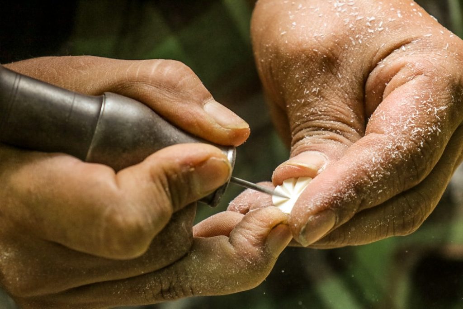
Q: How wide is the metal drill bit at (256, 187) from the gripper's point of view, in millimetres?
A: 2
